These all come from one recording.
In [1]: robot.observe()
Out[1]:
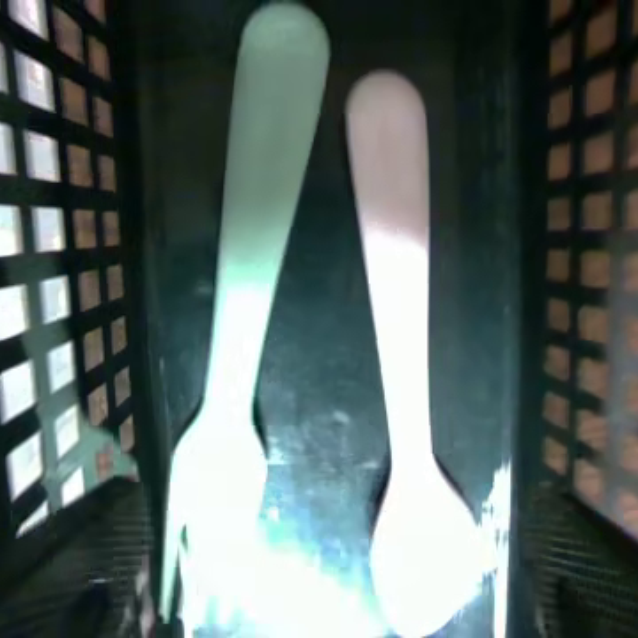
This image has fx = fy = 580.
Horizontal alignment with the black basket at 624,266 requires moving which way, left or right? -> right
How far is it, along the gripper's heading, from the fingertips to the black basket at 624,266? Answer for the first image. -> about 4.6 cm
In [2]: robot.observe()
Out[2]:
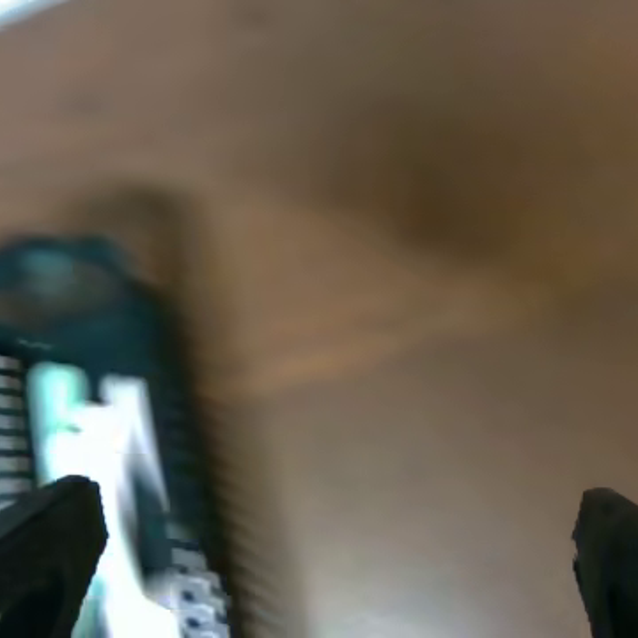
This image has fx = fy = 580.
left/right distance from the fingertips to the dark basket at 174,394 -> 9.5 cm left
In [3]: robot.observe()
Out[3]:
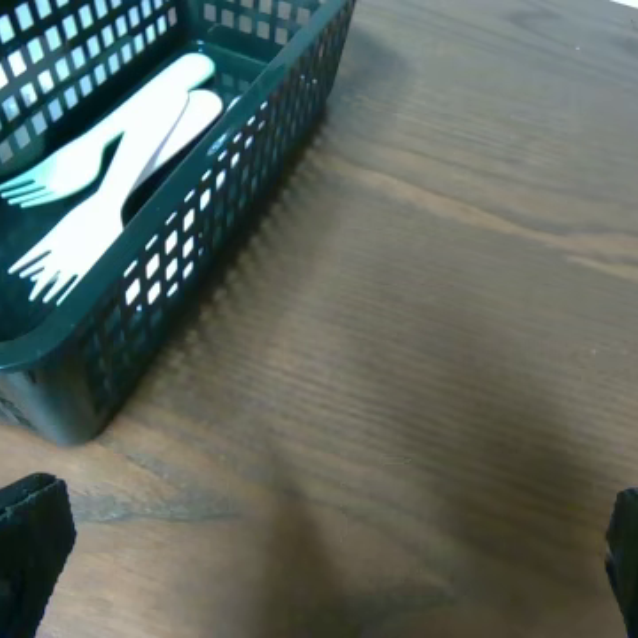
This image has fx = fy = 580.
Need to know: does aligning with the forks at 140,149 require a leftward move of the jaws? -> yes
